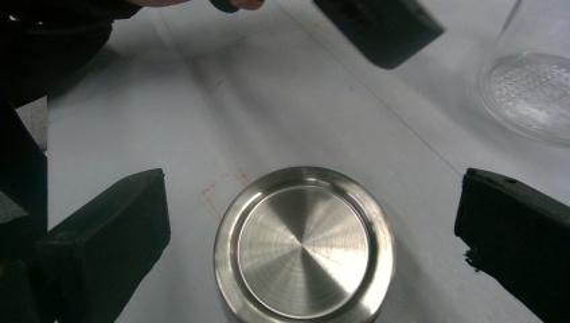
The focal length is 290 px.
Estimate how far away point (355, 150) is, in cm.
15.8
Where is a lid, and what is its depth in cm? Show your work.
Pixel: (303, 252)
Edge pixels: (215, 245), (391, 243)
Apparent span = √((391 − 215)² + (245 − 243)²) = 176 px
Real span ≈ 6.9 cm
Distance = focal length × real span ÷ apparent span = 290 × 6.9 ÷ 176 = 11.4 cm
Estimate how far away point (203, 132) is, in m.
0.179
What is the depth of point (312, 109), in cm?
17.8
